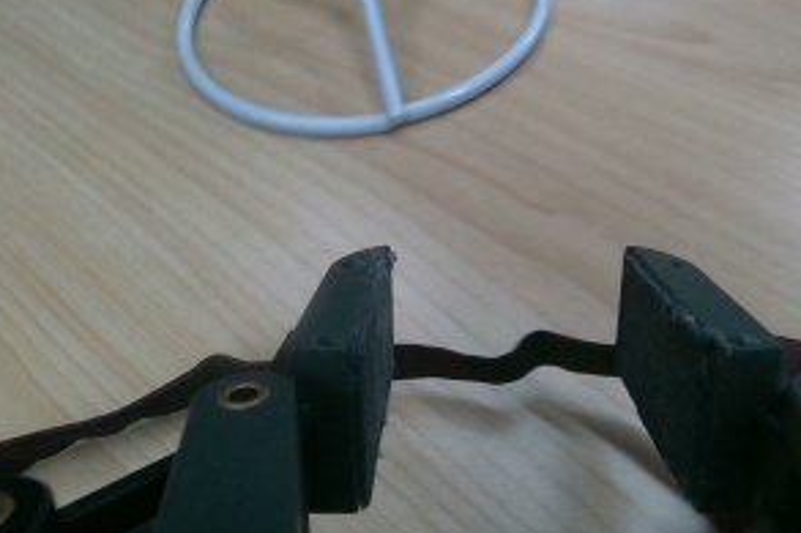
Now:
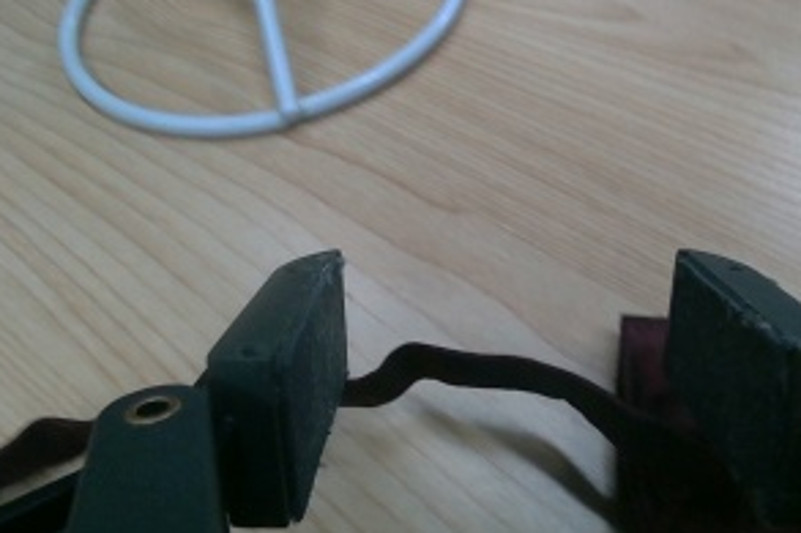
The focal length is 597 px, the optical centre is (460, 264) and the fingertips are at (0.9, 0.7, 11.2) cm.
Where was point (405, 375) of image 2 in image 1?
[526, 361]
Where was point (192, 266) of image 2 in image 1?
[313, 251]
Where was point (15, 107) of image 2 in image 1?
[139, 102]
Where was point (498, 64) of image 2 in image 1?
[582, 79]
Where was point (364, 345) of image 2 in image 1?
[479, 331]
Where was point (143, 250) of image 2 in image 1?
[268, 235]
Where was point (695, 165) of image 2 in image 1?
[767, 178]
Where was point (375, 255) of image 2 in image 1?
[479, 248]
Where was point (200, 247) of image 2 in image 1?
[319, 235]
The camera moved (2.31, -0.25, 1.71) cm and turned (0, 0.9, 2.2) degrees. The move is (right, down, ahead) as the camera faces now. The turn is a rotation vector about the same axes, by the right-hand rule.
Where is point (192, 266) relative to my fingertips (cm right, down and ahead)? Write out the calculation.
Same point in image 1: (313, 251)
Lens distortion: small
Without the rotation = (313, 251) rotated by (0, -0.9, -2.2) degrees = (303, 257)
Parallax in x = 303 - 192 = 111 px
Pixels from centre = 303 - 460 = -157 px
Depth = (focal length * move right - pixels from centre * move ahead) / parallax = (597 * 2.31 - (-157) * 1.71) / 111 = (1379.07 - (-268.47)) / 111 = 1647.54 / 111 = 14.8 cm
Right of the camera = (x - centre x) * depth / focal length = (192 - 460) * 14.8 / 597 = -6.6 cm
Down from the camera = (y - centre y) * depth / focal length = (266 - 264) * 14.8 / 597 = 0.0 cm
Offset = (right, down, depth) - fingertips = (-6.6, 0.0, 14.8) - (0.9, 0.7, 11.2) = (-7.5, -0.7, 3.6) cm
Is that point where the fingertips would close? no
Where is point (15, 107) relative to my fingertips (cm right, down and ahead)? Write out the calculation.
Same point in image 1: (139, 102)
Lens distortion: small
Without the rotation = (139, 102) rotated by (0, -0.9, -2.2) degrees = (121, 113)
Parallax in x = 121 - 15 = 106 px
Pixels from centre = 121 - 460 = -339 px
Depth = (focal length * move right - pixels from centre * move ahead) / parallax = (597 * 2.31 - (-339) * 1.71) / 106 = (1379.07 - (-579.69)) / 106 = 1958.76 / 106 = 18.5 cm
Right of the camera ~ -14.0 cm
Down from the camera ~ -4.9 cm
Offset = (right, down, depth) - fingertips = (-14.0, -4.9, 18.5) - (0.9, 0.7, 11.2) = (-14.9, -5.6, 7.3) cm
Is that point where the fingertips would close? no
